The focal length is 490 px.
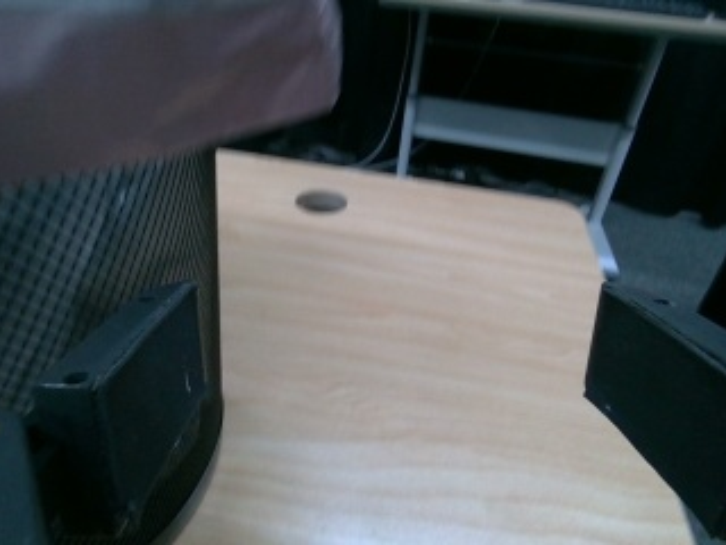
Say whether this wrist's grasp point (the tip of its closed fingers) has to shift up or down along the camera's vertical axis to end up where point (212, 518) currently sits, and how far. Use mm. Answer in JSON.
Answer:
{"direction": "down", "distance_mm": 101}

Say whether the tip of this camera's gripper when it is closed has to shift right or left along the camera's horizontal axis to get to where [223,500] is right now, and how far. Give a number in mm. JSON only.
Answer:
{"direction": "left", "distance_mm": 70}

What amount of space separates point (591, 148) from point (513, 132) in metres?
0.266

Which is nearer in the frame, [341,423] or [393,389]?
[341,423]

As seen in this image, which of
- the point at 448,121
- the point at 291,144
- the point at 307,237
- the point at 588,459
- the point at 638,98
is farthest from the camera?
the point at 291,144

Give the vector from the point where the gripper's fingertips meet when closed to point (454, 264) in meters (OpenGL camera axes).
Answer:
(0.067, 0.013, -0.284)

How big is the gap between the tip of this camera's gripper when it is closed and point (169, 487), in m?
0.151

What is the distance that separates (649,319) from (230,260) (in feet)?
1.098

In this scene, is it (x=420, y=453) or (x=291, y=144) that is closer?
(x=420, y=453)

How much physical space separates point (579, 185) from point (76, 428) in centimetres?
219.3

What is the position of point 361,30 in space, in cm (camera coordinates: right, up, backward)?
(-0.5, 94.5, -192.1)

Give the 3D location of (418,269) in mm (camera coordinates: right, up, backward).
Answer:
(43, 3, -387)

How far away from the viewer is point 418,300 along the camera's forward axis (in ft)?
1.161

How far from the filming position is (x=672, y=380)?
7.7 centimetres

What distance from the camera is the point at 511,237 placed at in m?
0.441

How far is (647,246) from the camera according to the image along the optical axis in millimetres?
1762

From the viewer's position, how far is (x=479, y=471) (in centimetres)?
24.3

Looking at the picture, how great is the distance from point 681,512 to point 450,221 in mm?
284

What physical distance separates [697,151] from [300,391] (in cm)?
205.9

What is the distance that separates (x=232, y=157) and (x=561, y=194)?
1.783 meters

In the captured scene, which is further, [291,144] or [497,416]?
[291,144]

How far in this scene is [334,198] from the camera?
0.479m

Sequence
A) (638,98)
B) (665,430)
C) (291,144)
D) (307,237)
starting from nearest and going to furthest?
(665,430), (307,237), (638,98), (291,144)

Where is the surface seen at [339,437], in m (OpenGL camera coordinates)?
(-0.012, -0.085, -0.253)

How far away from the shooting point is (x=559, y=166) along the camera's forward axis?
6.626 ft

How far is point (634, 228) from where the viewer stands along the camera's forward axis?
1863 millimetres

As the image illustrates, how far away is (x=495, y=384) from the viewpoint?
0.956 feet
